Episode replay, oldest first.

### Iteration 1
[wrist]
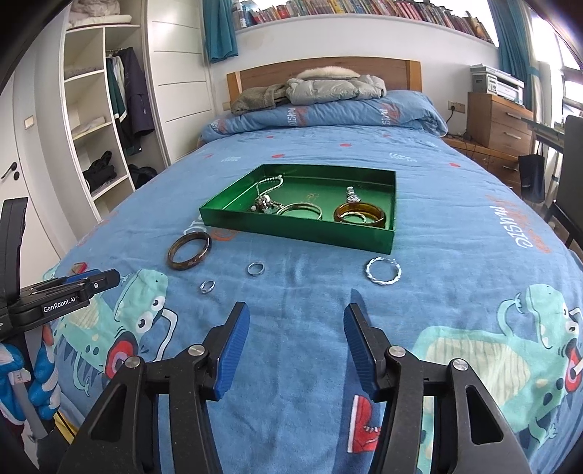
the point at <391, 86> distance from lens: 126.0 cm
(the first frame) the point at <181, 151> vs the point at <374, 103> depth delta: 36.0 cm

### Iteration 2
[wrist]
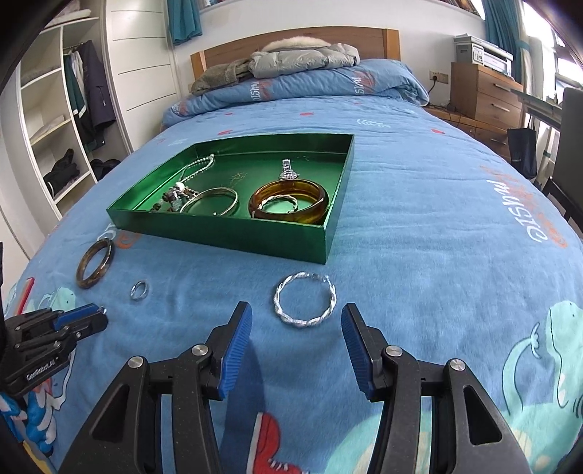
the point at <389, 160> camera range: 29.4 cm
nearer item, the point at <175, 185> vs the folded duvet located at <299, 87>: the point at <175, 185>

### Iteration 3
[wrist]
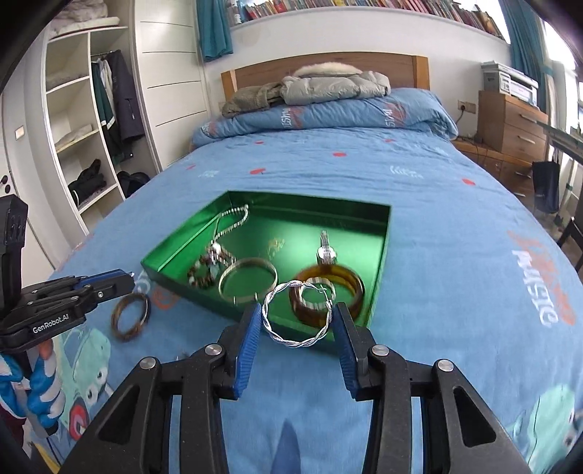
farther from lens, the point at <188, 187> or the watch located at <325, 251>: the point at <188, 187>

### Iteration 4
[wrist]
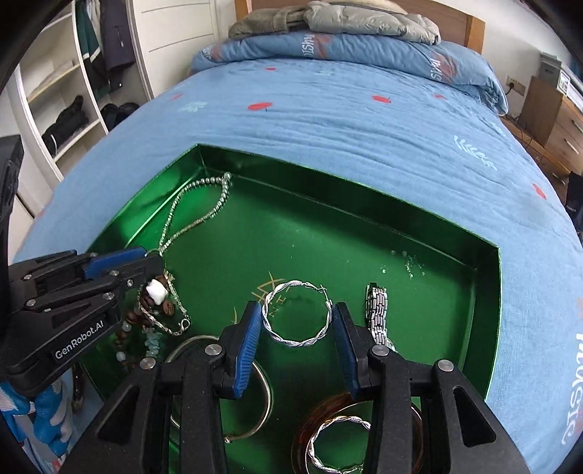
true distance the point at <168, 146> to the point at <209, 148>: 14.4 cm
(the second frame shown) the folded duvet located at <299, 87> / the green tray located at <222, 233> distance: 112.9 cm
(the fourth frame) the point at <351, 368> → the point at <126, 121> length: 82.2 cm
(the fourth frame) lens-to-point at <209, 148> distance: 20.4 cm
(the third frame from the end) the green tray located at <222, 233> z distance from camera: 17.5 cm
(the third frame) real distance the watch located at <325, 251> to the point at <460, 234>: 22.1 cm
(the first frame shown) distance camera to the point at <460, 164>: 55.3 cm
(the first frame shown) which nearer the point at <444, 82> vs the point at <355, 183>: the point at <355, 183>
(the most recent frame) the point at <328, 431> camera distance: 9.4 cm
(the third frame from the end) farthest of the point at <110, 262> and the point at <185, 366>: the point at <110, 262>
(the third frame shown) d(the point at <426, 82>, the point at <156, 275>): 180.0 cm
